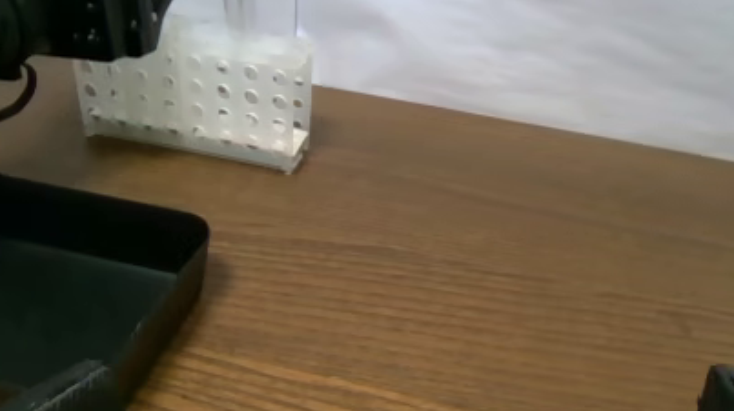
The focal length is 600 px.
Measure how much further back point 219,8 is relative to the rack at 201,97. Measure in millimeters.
145 millimetres

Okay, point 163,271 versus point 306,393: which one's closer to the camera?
point 306,393

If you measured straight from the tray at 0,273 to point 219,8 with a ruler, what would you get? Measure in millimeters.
361 millimetres

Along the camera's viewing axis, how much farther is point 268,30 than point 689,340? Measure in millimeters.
256 millimetres

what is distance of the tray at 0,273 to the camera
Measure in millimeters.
362 millimetres

